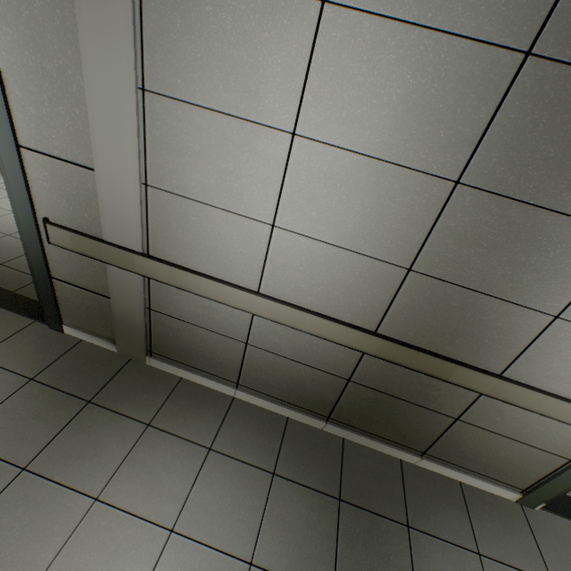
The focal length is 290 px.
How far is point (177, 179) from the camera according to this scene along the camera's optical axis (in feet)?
5.46

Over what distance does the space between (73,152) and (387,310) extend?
2153 mm

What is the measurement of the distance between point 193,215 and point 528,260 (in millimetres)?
1847

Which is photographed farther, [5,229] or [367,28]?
[5,229]

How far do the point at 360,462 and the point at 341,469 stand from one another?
7.6 inches

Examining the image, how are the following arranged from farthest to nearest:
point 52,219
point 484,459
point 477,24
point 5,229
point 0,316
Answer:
point 5,229
point 0,316
point 484,459
point 52,219
point 477,24

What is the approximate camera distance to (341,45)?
3.93 ft

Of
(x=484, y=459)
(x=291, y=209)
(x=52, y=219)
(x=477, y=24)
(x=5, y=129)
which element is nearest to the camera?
(x=477, y=24)

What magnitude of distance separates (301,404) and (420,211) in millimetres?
1756

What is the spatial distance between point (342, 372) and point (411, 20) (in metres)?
1.95

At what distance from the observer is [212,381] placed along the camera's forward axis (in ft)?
8.13

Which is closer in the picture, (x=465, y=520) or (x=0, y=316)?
(x=465, y=520)

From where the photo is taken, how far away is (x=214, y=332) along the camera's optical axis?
2.21 m

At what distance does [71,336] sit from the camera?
2.62 m

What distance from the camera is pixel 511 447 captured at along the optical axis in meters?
2.08

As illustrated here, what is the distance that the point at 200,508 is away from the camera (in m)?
1.81

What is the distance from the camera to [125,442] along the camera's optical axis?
6.63 feet

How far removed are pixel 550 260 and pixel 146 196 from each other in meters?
2.24

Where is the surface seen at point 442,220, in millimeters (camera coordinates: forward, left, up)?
(1442, -791, 327)

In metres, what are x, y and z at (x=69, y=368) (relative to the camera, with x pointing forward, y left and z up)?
(2.37, 1.79, -0.69)

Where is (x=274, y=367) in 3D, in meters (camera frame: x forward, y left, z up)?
(2.24, 0.09, -0.64)

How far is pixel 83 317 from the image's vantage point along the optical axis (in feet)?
8.20

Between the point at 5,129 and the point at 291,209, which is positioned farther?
the point at 5,129
